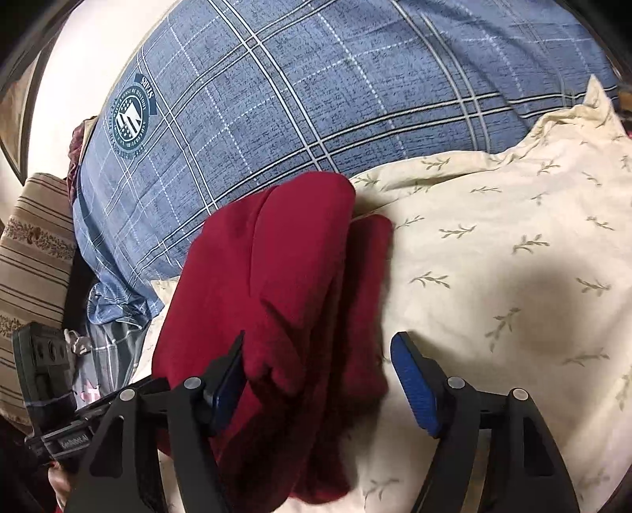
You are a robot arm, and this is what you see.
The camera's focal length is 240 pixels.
Measured point to point, the surface at (x=200, y=404) and the surface at (x=385, y=150) are 9 inches apart.
Along the camera's viewing axis, the surface at (x=385, y=150) is 8 inches out.
From the surface at (x=441, y=378) to the surface at (x=292, y=470) it is 3 inches.
In camera coordinates, the surface at (x=441, y=378) has a depth of 3 inches.
The distance between the lens and the surface at (x=284, y=473) is 3 inches.
The distance from the camera to the surface at (x=392, y=358) is 4 inches.
Depth comparison of the surface at (x=200, y=404) and the surface at (x=132, y=219): the farther is the surface at (x=132, y=219).
